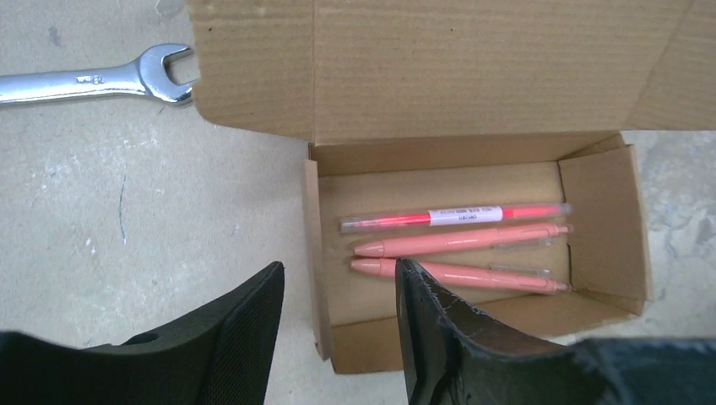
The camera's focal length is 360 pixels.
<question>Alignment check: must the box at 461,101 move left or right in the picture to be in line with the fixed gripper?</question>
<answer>Left</answer>
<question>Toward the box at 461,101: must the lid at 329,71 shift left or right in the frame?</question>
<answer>Right</answer>
